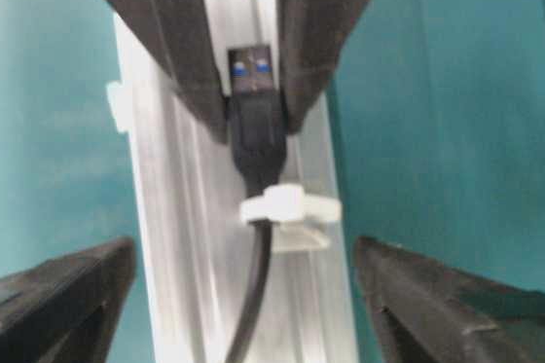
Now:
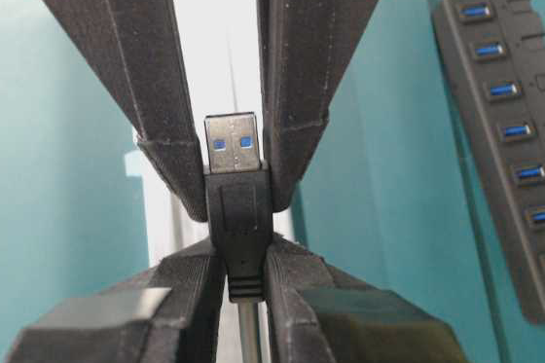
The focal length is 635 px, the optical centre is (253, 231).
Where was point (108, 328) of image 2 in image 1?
on the gripper
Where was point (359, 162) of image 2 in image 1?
out of view
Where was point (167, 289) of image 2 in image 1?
on the gripper
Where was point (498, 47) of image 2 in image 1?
out of view
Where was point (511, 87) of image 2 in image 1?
out of view
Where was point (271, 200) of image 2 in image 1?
moved
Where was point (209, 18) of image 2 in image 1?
out of view
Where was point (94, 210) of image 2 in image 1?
out of view
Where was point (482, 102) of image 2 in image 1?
out of view
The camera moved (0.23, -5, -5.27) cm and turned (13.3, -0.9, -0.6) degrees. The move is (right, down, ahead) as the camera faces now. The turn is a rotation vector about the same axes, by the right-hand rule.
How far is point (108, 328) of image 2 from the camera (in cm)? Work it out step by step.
In image 1: it moves with the camera, so can't triangulate
Estimated depth ≈ 9.1 cm
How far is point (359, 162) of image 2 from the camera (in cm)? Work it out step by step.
In image 1: out of view, so can't triangulate
Estimated depth ≈ 29.7 cm
